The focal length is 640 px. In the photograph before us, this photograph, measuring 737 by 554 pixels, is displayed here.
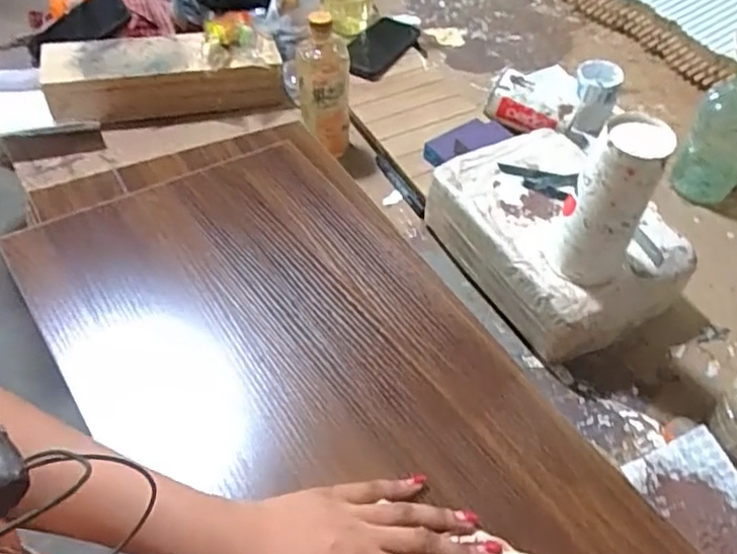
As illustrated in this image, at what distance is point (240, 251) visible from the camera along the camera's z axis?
2.095 ft

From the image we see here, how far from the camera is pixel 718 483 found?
64.3 centimetres

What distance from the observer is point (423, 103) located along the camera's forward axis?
1.006 m

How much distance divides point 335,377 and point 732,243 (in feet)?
2.061

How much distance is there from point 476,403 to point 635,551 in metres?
0.155

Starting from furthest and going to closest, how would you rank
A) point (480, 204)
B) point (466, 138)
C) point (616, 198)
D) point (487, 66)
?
point (487, 66), point (466, 138), point (480, 204), point (616, 198)

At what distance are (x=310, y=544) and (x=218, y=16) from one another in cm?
85.0

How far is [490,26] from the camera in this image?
122.2cm

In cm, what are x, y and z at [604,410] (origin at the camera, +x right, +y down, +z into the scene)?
(25.7, 14.5, 70.0)

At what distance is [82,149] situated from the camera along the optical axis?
3.053 ft

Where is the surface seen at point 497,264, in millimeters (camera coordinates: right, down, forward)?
(149, -15, 736)

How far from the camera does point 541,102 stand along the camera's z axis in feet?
3.094

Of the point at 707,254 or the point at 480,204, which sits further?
the point at 707,254

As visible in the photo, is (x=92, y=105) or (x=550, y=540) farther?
(x=92, y=105)

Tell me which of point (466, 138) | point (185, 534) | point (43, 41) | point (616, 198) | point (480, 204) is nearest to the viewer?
point (185, 534)

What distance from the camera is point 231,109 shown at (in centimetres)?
100.1

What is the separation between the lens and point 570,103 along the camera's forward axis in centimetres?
97.7

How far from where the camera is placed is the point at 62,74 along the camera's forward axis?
3.051ft

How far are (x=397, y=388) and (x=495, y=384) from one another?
8.7 cm

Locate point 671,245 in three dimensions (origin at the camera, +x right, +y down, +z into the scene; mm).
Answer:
(344, -36, 726)

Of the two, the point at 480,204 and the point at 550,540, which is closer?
the point at 550,540

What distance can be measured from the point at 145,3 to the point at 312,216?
2.099 feet

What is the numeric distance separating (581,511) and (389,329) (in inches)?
8.45
